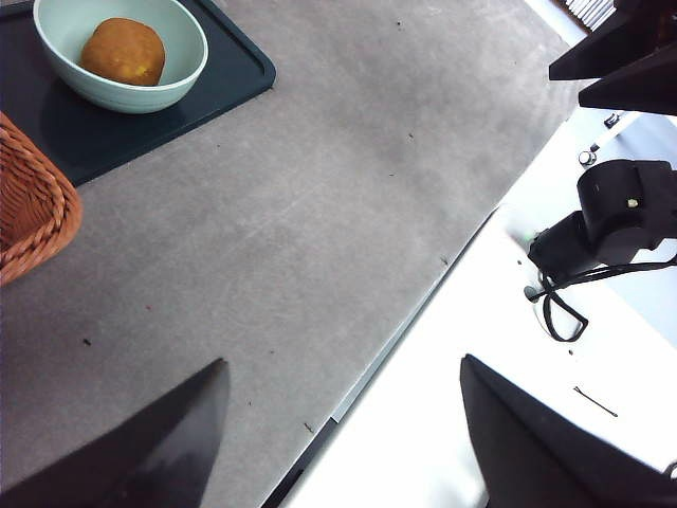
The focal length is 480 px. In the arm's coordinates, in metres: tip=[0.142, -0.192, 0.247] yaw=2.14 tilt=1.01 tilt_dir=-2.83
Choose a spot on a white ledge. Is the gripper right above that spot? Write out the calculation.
White ledge: at (508, 350)
Going straight down, the gripper lands at: (208, 495)
Error right in the picture ≈ 0.261 m
Error up in the picture ≈ 0.138 m
Picture right, in the arm's axes = (cos(yaw), sin(yaw)) = (cos(2.14), sin(2.14)) = (-0.539, 0.842)
Picture up, in the arm's axes = (-sin(yaw), cos(yaw)) = (-0.842, -0.539)
Move = error right × picture right + error up × picture up = 0.261 × (-0.539, 0.842) + 0.138 × (-0.842, -0.539) = (-0.257, 0.145) m
New position = tip + move = (0.142, -0.192) + (-0.257, 0.145) = (-0.115, -0.047) m
Distance to move = √((-0.257)² + 0.145²) = 0.295 m
Lined up (within 0.02 m)? 0.295 ≥ 0.02, so no
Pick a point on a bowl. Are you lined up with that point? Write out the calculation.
Bowl: at (160, 94)
Going straight down, the gripper lands at: (208, 495)
Error right in the picture ≈ -0.087 m
Error up in the picture ≈ 0.252 m
Picture right, in the arm's axes = (cos(yaw), sin(yaw)) = (cos(2.14), sin(2.14)) = (-0.539, 0.842)
Picture up, in the arm's axes = (-sin(yaw), cos(yaw)) = (-0.842, -0.539)
Move = error right × picture right + error up × picture up = -0.087 × (-0.539, 0.842) + 0.252 × (-0.842, -0.539) = (-0.165, -0.209) m
New position = tip + move = (0.142, -0.192) + (-0.165, -0.209) = (-0.023, -0.401) m
Distance to move = √((-0.165)² + (-0.209)²) = 0.266 m
Lined up (within 0.02 m)? 0.266 ≥ 0.02, so no
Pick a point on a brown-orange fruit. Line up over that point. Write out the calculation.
Brown-orange fruit: at (123, 51)
Going straight down, the gripper lands at: (208, 495)
Error right in the picture ≈ -0.120 m
Error up in the picture ≈ 0.287 m
Picture right, in the arm's axes = (cos(yaw), sin(yaw)) = (cos(2.14), sin(2.14)) = (-0.539, 0.842)
Picture up, in the arm's axes = (-sin(yaw), cos(yaw)) = (-0.842, -0.539)
Move = error right × picture right + error up × picture up = -0.120 × (-0.539, 0.842) + 0.287 × (-0.842, -0.539) = (-0.177, -0.256) m
New position = tip + move = (0.142, -0.192) + (-0.177, -0.256) = (-0.035, -0.448) m
Distance to move = √((-0.177)² + (-0.256)²) = 0.311 m
Lined up before the move (within 0.02 m)? 0.311 ≥ 0.02, so no
